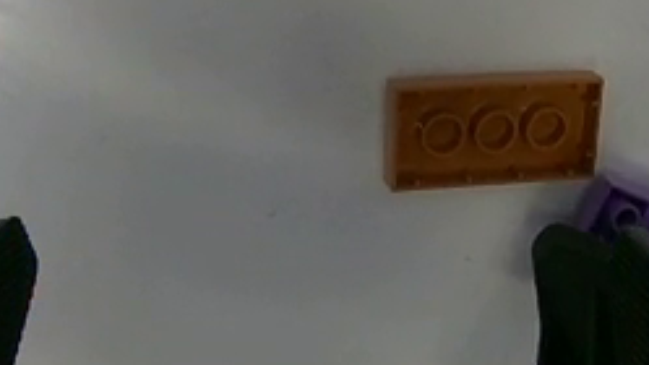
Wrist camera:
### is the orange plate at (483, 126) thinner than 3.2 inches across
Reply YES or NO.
YES

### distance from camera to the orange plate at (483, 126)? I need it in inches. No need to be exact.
12 inches

